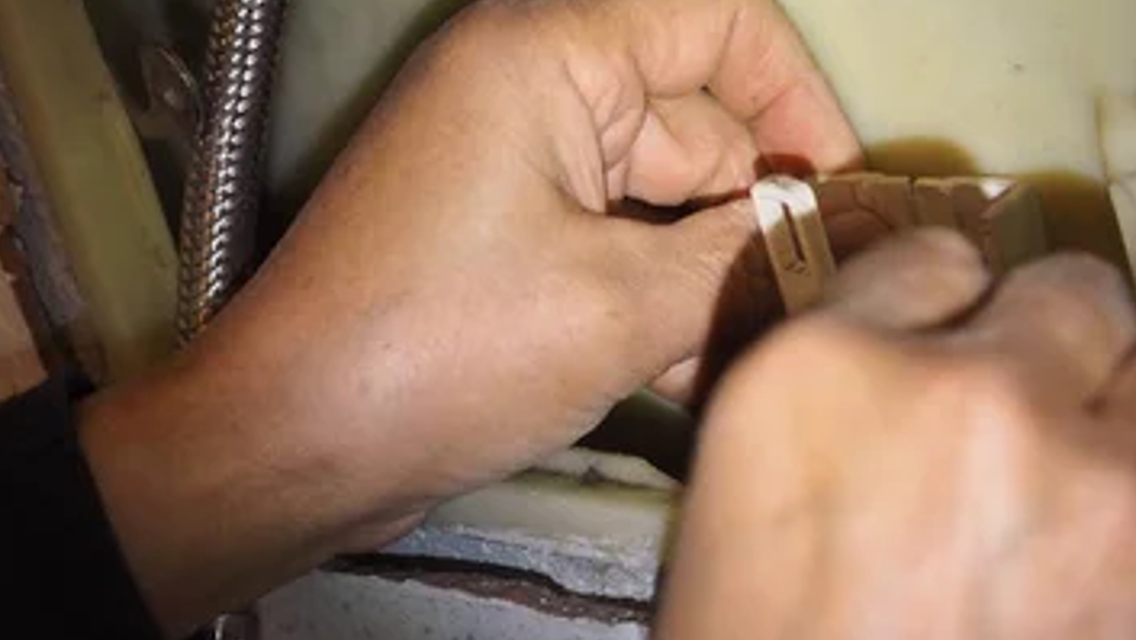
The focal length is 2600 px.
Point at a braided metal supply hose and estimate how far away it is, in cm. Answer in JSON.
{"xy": [252, 91], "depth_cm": 56.1}
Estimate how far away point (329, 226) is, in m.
0.53
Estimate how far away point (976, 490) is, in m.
0.42
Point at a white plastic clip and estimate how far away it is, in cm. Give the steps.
Position in the image: (793, 239)
Endpoints: (777, 178), (812, 303)
Span in pixels = √((812 - 777)² + (303 - 178)²) = 130 px
True span ≈ 2.5 cm
Distance from the camera = focal length · true span / span in pixels = 2600 · 2.5 / 130 = 50.0 cm
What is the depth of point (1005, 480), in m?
0.41
